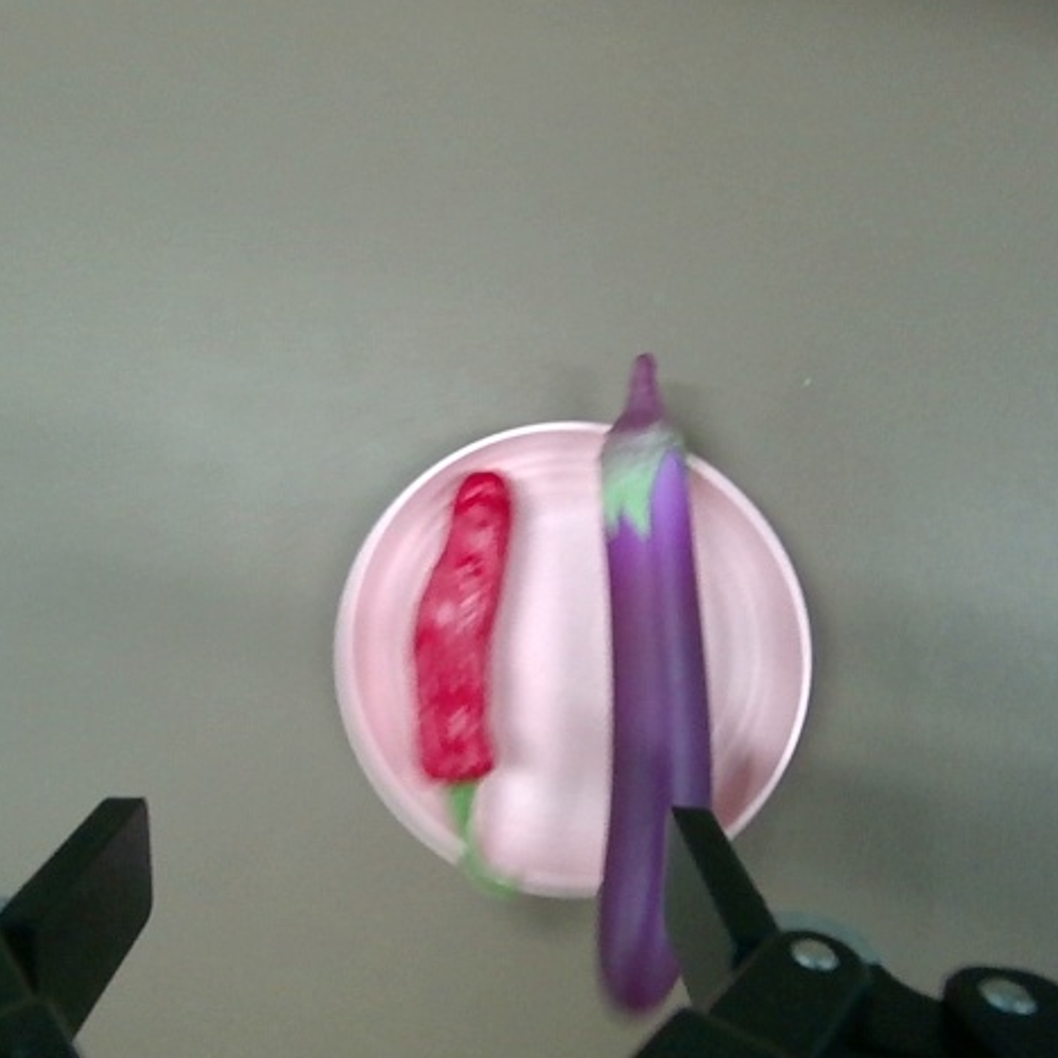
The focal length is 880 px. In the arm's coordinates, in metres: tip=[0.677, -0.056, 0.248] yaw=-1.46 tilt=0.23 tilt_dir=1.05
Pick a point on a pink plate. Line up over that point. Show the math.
Pink plate: pixel (548, 652)
Spot straight below the gripper: (540, 685)
Gap right in the picture ~ 0.004 m
Gap up in the picture ~ 0.015 m
Picture right, in the arm's axes = (cos(yaw), sin(yaw)) = (cos(-1.46), sin(-1.46)) = (0.111, -0.994)
Picture up, in the arm's axes = (-sin(yaw), cos(yaw)) = (0.994, 0.111)
Move = gap right * picture right + gap up * picture up = 0.004 * (0.111, -0.994) + 0.015 * (0.994, 0.111) = (0.015, -0.002) m
New position = tip + move = (0.677, -0.056) + (0.015, -0.002) = (0.692, -0.058) m
Distance to move = sqrt(0.015**2 + (-0.002)**2) = 0.015 m
Lined up before the move (within 0.02 m)? 0.015 < 0.02, so yes
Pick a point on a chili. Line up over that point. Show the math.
Chili: pixel (462, 629)
Spot straight below the gripper: (540, 685)
Gap right in the picture ~ -0.030 m
Gap up in the picture ~ 0.028 m
Picture right, in the arm's axes = (cos(yaw), sin(yaw)) = (cos(-1.46), sin(-1.46)) = (0.111, -0.994)
Picture up, in the arm's axes = (-sin(yaw), cos(yaw)) = (0.994, 0.111)
Move = gap right * picture right + gap up * picture up = -0.030 * (0.111, -0.994) + 0.028 * (0.994, 0.111) = (0.025, 0.033) m
New position = tip + move = (0.677, -0.056) + (0.025, 0.033) = (0.702, -0.023) m
Distance to move = sqrt(0.025**2 + 0.033**2) = 0.041 m
Lined up before the move (within 0.02 m)? 0.041 >= 0.02, so no
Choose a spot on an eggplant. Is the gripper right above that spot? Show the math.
Eggplant: pixel (656, 674)
Spot straight below the gripper: (540, 685)
Gap right in the picture ~ 0.050 m
Gap up in the picture ~ 0.013 m
Picture right, in the arm's axes = (cos(yaw), sin(yaw)) = (cos(-1.46), sin(-1.46)) = (0.111, -0.994)
Picture up, in the arm's axes = (-sin(yaw), cos(yaw)) = (0.994, 0.111)
Move = gap right * picture right + gap up * picture up = 0.050 * (0.111, -0.994) + 0.013 * (0.994, 0.111) = (0.018, -0.048) m
New position = tip + move = (0.677, -0.056) + (0.018, -0.048) = (0.695, -0.104) m
Distance to move = sqrt(0.018**2 + (-0.048)**2) = 0.051 m
Lined up (within 0.02 m)? 0.051 >= 0.02, so no
